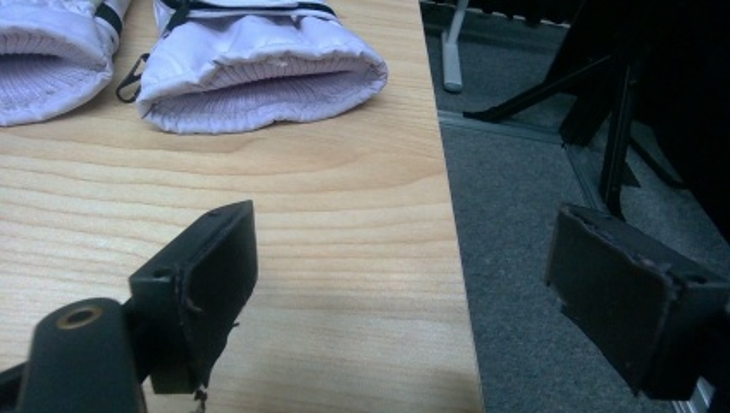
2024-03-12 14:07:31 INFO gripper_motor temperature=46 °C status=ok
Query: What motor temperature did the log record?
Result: 46 °C
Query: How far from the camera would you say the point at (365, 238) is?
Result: 14.8 cm
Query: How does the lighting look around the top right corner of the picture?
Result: Very dark and shadowy
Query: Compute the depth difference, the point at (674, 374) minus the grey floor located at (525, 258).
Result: -88.4 cm
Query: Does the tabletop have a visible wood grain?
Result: Yes, wavy wood grain lines run across it.
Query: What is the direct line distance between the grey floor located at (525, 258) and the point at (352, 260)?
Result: 91.6 cm
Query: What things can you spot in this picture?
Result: Two pale padded gloves or cuffs, a wooden tabletop, black gripper jaws, grey carpet, dark stand legs
